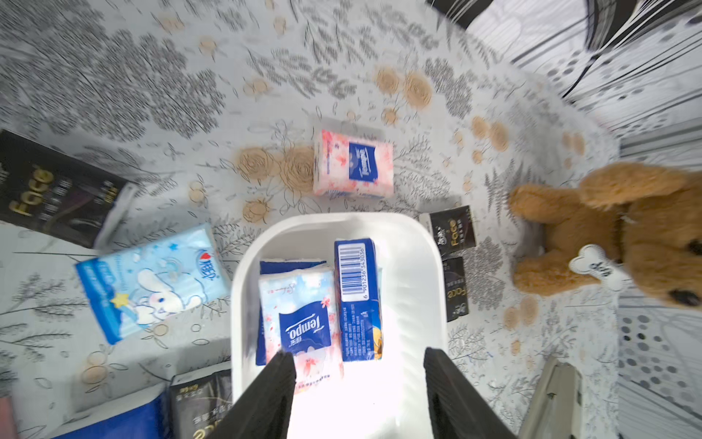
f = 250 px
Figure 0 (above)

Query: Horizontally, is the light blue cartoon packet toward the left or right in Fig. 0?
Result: left
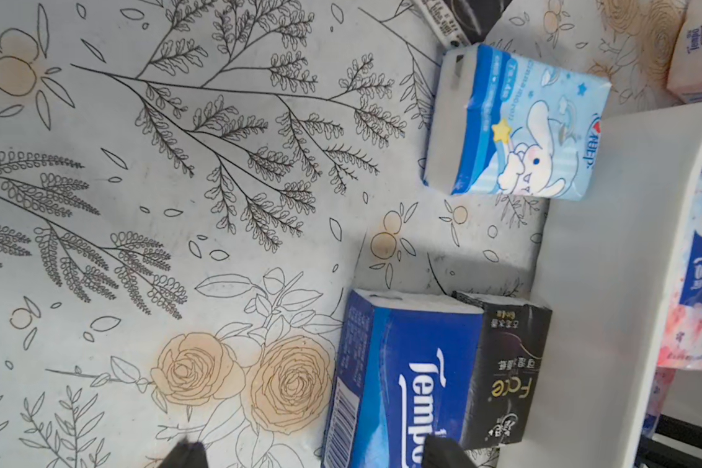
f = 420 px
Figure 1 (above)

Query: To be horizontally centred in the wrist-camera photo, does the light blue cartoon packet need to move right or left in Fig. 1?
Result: left
